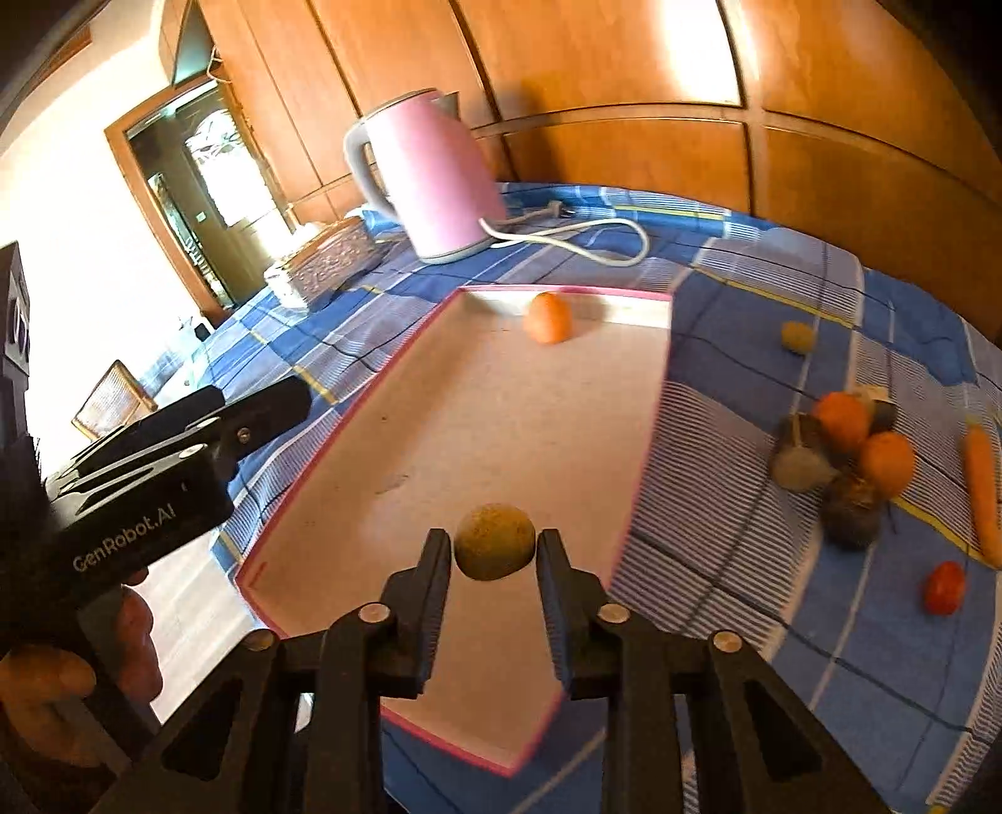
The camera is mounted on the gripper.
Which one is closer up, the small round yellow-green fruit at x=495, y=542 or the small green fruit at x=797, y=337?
The small round yellow-green fruit
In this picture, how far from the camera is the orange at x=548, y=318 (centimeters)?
27.5 centimeters
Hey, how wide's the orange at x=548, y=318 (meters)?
0.037 meters
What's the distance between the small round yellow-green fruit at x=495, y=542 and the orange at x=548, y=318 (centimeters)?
20.6 centimeters
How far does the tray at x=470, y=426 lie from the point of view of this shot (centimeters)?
25.5 centimeters
